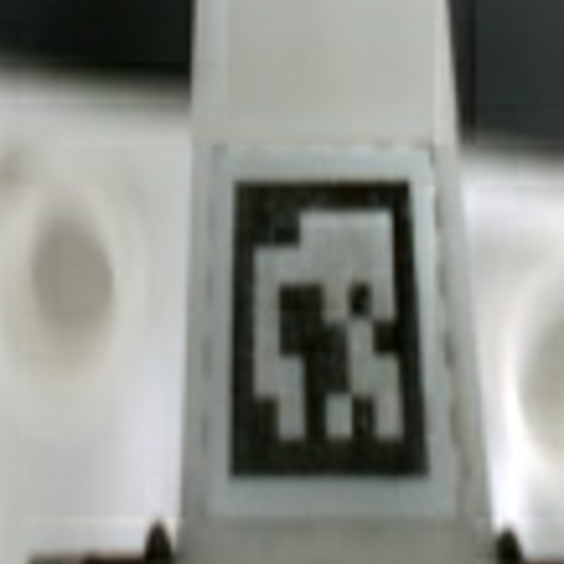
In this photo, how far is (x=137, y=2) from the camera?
19.9 cm

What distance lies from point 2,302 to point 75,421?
25 millimetres

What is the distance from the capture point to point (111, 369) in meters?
0.211

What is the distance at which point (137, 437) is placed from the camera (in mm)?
214

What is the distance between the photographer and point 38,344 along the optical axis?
20.9cm

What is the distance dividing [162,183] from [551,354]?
0.315ft

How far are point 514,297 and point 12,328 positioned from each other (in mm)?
122

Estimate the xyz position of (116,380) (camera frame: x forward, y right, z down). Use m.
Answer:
(0.212, -0.043, 0.014)

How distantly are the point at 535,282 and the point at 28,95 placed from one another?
0.406ft

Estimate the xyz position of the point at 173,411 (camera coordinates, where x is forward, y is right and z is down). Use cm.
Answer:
(21.3, -2.8, 1.9)

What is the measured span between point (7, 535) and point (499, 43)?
144 mm

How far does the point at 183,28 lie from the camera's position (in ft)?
0.658

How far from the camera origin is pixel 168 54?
0.660 feet

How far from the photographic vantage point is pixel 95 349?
21.0 cm

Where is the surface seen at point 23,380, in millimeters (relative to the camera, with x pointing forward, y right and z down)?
(209, -66, 14)

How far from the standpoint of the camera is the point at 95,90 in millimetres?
202

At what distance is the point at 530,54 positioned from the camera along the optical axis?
20.5cm
